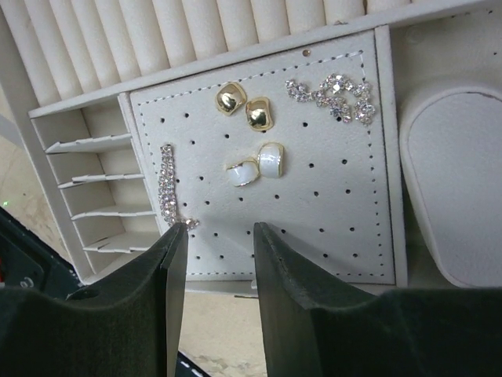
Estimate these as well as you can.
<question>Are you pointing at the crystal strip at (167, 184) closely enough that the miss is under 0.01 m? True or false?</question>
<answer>False.</answer>
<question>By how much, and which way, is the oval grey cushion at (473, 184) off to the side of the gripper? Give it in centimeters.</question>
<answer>7.9 cm to the right.</answer>
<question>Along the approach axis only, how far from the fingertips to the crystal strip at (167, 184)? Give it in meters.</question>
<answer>Something like 0.021 m.</answer>
